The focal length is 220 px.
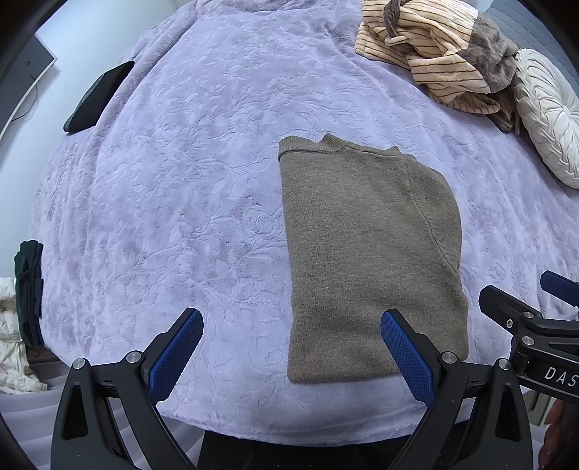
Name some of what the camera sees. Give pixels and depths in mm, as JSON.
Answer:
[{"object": "bedspread", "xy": [180, 180], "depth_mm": 292}]

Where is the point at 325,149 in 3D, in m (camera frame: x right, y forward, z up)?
(0.045, 0.262, 0.123)

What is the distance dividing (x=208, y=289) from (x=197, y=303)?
0.02m

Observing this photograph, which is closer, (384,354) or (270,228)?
(384,354)

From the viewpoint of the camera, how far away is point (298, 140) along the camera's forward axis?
0.906ft

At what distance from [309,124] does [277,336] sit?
0.28m

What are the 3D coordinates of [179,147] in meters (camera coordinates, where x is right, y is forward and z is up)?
(-0.179, 0.306, 0.160)

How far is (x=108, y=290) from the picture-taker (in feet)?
0.82

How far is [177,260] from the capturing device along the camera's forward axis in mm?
257

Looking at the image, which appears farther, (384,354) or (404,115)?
(404,115)

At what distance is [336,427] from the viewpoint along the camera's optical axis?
0.18 metres

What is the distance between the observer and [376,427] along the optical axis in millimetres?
181

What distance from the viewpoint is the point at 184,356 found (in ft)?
0.27

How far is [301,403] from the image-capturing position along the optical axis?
7.69 inches

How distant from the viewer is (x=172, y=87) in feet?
1.15

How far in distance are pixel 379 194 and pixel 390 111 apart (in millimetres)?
187

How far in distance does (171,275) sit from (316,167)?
8.76 inches
